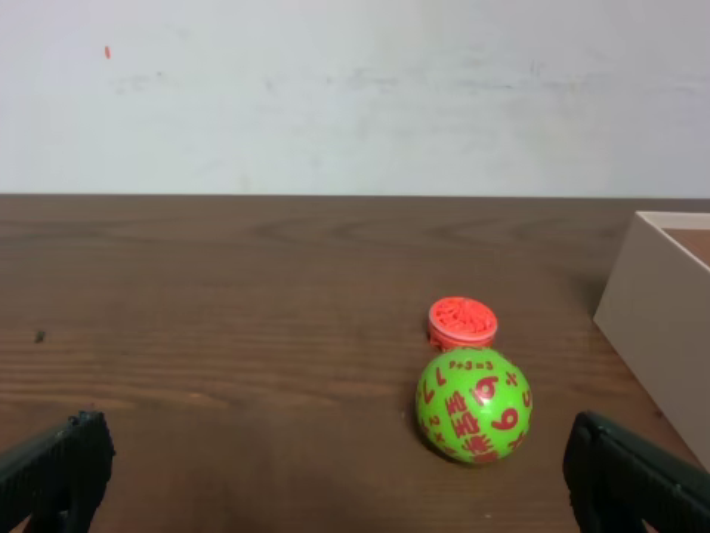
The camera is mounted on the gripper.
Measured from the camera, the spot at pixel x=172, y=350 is 14.2 inches away.
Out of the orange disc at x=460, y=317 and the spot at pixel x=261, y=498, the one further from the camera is the orange disc at x=460, y=317.
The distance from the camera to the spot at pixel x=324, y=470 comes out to 11.1 inches.
